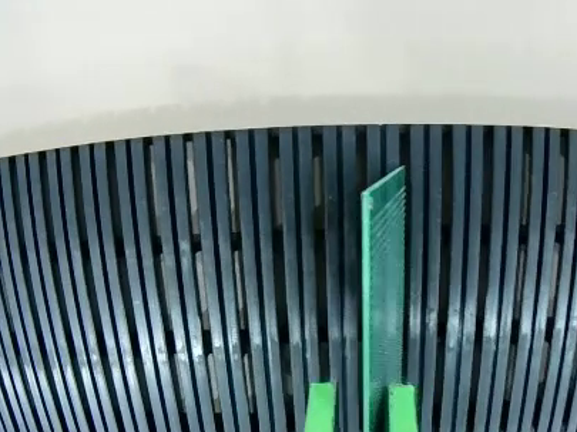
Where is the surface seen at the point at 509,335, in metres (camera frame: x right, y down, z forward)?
(0.090, 0.048, 0.191)

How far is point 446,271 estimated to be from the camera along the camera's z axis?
0.192 m

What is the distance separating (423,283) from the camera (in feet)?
0.630

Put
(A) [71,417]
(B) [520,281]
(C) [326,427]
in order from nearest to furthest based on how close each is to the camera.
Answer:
(C) [326,427] → (B) [520,281] → (A) [71,417]

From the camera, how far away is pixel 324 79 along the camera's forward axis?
199 mm

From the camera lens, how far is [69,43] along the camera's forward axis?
202 mm

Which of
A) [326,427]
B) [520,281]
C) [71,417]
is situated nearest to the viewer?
[326,427]

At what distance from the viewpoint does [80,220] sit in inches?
7.79

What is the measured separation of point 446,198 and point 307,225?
0.177 ft

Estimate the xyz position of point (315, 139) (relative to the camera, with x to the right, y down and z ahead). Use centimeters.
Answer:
(1.0, -2.8, 18.7)

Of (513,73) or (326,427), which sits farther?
(513,73)

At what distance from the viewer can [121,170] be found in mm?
189

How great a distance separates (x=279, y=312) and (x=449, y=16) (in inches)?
5.45

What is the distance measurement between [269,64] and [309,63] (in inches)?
0.62

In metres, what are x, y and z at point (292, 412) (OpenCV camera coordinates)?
(0.001, 0.085, 0.210)

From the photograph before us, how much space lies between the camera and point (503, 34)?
0.189 meters

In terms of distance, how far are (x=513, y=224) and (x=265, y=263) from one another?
0.317ft

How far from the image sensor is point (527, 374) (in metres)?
0.196

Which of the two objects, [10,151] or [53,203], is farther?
[10,151]

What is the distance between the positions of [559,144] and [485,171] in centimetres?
3.2

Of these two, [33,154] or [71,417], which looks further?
[71,417]

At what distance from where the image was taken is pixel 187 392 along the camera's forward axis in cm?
20.5

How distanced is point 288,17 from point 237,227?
0.086 meters
